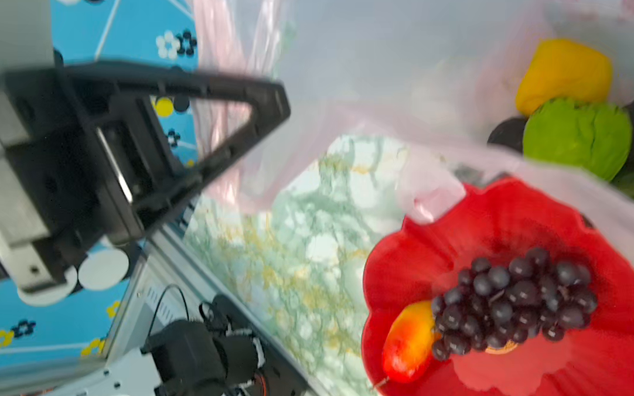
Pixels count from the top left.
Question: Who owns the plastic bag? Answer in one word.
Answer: Unknown

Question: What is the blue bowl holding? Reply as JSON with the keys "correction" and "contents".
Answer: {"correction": "the bowl is red, not blue", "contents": "a bunch of dark grapes and a red and yellow fruit"}

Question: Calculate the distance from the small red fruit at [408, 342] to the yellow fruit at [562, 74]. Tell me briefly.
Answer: Somewhere around 25.6 cm.

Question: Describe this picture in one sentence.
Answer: A robot's black gripper is held over a green and white marbled surface with a red bowl of fruit on it, next to a pale plastic bag and some yellow and green items.

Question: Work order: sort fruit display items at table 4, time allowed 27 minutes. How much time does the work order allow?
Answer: The work order allows 27 minutes.

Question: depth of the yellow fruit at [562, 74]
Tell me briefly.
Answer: Roughly 31.4 cm from the viewpoint.

